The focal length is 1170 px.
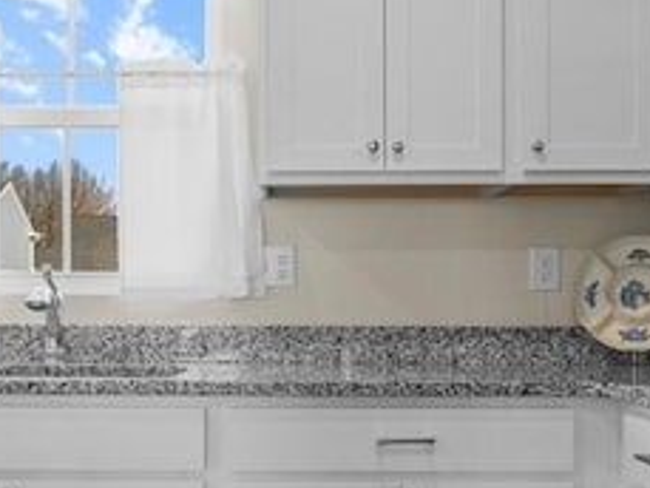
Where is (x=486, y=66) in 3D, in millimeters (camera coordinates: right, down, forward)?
(379, -418, 2773)

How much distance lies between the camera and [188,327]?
3.06m

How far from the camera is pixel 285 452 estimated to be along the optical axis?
2429 millimetres

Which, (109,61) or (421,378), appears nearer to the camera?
(421,378)

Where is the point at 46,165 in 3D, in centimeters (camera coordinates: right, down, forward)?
(-76, -21, 315)

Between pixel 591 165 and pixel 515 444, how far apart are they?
0.72 m

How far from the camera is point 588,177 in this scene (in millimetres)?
2789

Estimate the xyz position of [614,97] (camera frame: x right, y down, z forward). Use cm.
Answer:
(68, -34, 278)

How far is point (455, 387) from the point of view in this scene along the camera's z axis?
2.45 meters

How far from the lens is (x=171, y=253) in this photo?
304cm

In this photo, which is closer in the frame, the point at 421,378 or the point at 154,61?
the point at 421,378

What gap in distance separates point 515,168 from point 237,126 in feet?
2.42

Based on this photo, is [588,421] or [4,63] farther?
[4,63]

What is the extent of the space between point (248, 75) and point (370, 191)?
447 mm

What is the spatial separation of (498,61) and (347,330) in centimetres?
80

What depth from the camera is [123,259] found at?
9.97 ft

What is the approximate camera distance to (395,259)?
311cm

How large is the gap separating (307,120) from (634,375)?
37.2 inches

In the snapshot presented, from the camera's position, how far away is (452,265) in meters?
3.11

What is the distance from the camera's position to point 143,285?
3021 millimetres

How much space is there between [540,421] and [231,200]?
3.34 feet
